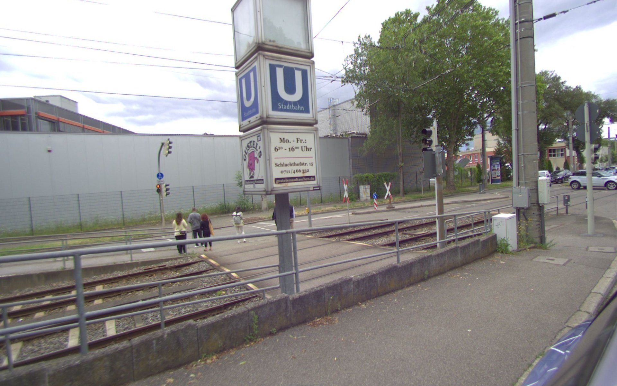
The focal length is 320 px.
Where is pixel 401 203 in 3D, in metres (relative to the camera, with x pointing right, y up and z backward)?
(7.92, -1.12, -25.98)

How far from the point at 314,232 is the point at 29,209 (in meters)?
21.3

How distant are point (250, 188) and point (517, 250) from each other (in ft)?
20.6

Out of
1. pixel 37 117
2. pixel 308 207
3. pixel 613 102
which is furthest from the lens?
pixel 613 102

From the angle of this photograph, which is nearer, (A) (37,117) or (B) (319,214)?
(B) (319,214)

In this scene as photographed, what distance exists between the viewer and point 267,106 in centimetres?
363

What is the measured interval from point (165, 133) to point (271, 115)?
87.6 ft

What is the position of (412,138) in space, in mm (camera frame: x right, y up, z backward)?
(12528, 5622, -36930)

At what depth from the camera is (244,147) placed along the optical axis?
4.17 metres

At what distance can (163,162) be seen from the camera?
2729 cm

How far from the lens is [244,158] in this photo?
164 inches

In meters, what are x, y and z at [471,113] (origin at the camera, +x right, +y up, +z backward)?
(20.42, 8.94, -38.91)

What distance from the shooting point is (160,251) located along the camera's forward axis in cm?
1295

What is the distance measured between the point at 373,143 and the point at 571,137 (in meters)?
50.3

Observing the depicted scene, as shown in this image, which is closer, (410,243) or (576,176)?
(410,243)

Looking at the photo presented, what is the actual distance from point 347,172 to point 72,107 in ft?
129

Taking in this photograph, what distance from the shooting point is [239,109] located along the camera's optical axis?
421 centimetres

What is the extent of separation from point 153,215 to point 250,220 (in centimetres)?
944

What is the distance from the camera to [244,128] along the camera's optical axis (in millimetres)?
4093

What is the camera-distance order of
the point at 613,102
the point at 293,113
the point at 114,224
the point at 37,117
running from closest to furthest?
the point at 293,113 < the point at 114,224 < the point at 37,117 < the point at 613,102

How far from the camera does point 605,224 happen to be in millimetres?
11170

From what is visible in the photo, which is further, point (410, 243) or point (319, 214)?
point (319, 214)

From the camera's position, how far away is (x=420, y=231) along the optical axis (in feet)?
46.3
